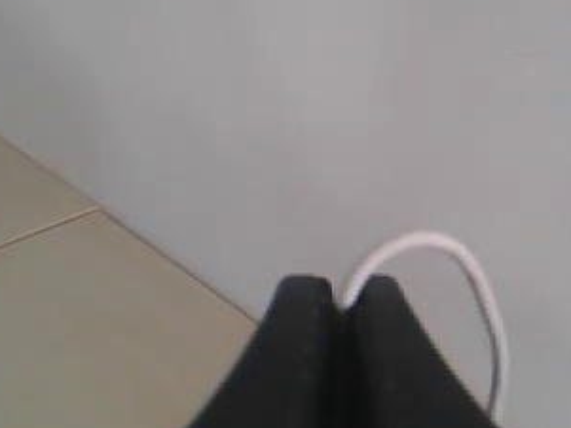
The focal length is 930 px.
(1) Any idea how far the spot at (48, 71) is from the spot at (484, 99)? Use meters.
Solution: About 0.618 m.
(2) Any idea how far the spot at (253, 17) is from the spot at (25, 190)? Use meters.
Solution: About 0.465 m.
(3) Any idea how far the spot at (90, 258) is from the spot at (431, 188)? Use meters.
Solution: About 0.449 m.
(4) What depth would a depth sensor at the camera report for the spot at (306, 317)? Use meters.
Solution: About 0.105 m from the camera.
(5) Going by depth from the camera, is the spot at (25, 190) the nearer one relative to the spot at (253, 17)?
Solution: no
(6) If I'm looking through this camera, how far away is the spot at (90, 258)? Use meters.
Solution: It's 1.010 m away.
(7) So which is further, the spot at (48, 71) or the spot at (431, 188)?
Solution: The spot at (48, 71) sits farther back.
